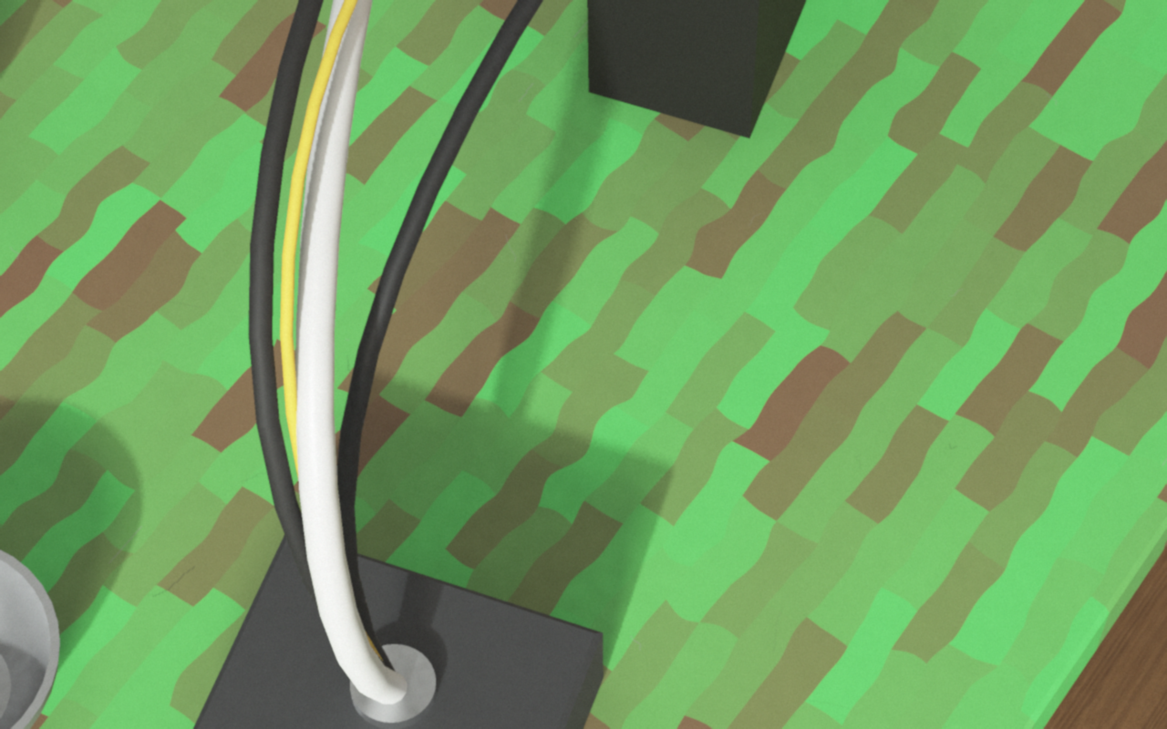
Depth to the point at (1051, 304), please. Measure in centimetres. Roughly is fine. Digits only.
102
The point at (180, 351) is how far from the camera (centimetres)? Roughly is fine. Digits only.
101
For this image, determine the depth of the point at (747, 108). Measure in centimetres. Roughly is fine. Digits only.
104
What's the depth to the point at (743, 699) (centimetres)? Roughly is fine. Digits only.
94
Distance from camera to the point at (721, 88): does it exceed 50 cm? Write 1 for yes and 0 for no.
1
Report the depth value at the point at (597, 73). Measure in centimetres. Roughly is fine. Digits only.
106
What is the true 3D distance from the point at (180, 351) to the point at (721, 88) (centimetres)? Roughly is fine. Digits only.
22
